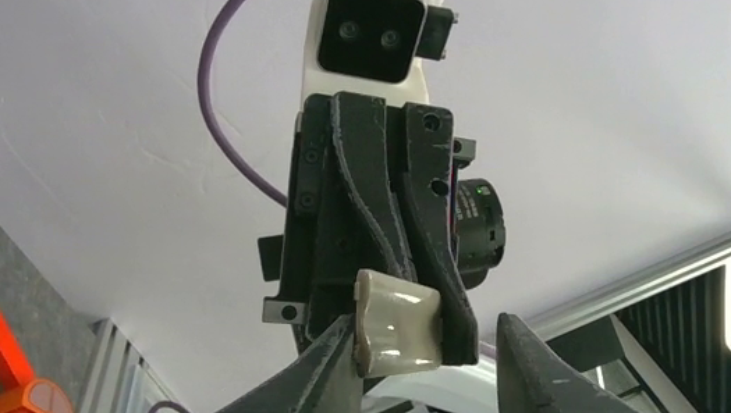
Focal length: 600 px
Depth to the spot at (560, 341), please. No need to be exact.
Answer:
96 cm
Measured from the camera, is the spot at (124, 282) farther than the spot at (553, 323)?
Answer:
no
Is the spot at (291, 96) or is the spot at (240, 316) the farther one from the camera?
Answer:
the spot at (240, 316)
